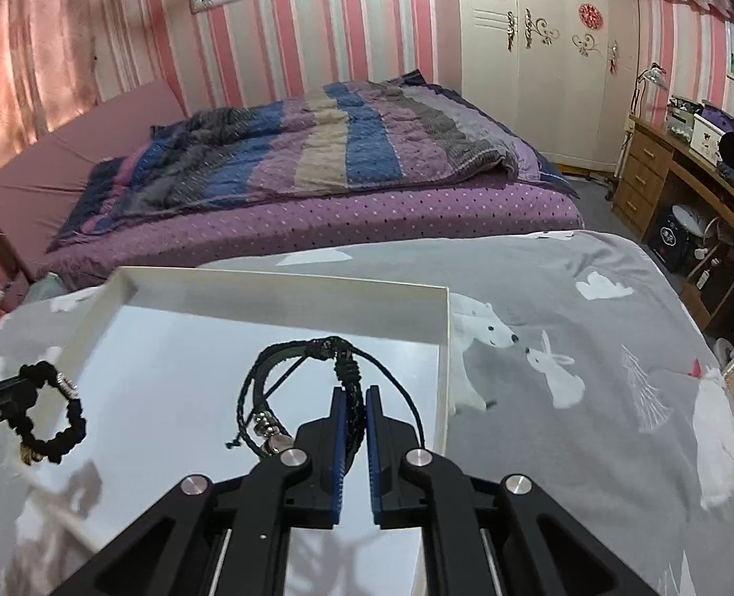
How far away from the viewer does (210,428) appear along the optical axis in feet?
0.624

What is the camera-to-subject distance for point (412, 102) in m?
1.541

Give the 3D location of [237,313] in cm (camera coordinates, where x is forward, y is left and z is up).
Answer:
(25.7, 10.9, -1.3)

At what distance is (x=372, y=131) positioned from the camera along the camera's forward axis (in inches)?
47.11

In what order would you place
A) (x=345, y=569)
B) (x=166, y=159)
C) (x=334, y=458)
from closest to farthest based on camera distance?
(x=334, y=458) → (x=345, y=569) → (x=166, y=159)

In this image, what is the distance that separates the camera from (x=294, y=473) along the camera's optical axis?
66 millimetres

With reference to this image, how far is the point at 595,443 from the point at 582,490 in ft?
0.112

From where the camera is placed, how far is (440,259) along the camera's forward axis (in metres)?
0.298

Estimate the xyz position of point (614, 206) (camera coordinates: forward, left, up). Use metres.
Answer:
(1.732, -1.756, 0.663)

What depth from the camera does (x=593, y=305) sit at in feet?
0.804

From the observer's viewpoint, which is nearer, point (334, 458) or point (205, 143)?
point (334, 458)

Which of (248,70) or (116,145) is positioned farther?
(248,70)

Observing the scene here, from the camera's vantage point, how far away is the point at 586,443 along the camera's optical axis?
6.48 inches

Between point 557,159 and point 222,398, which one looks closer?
point 222,398

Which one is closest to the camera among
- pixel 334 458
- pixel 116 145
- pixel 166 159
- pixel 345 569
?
pixel 334 458

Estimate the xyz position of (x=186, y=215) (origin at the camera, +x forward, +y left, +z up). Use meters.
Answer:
(0.940, 0.601, 0.283)

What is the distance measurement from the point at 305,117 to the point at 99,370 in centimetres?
147.0

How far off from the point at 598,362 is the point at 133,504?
36.2cm

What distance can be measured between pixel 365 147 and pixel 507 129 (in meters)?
0.729

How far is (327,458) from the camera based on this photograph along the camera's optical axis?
75 millimetres

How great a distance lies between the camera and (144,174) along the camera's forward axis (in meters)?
1.173

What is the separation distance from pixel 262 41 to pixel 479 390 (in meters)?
2.799

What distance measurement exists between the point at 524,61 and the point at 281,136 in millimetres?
1725
